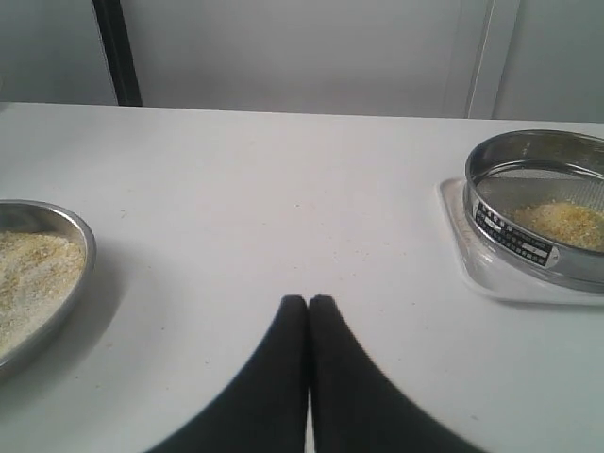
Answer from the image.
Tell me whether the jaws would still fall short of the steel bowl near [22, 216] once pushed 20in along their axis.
nope

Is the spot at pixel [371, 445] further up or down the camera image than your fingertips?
down

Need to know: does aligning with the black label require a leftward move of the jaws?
nope

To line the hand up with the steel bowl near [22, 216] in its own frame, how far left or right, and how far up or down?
left 10.8in, then down 3.9in

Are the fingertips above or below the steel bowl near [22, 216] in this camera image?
below

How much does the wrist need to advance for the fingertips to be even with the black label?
roughly 10.8in

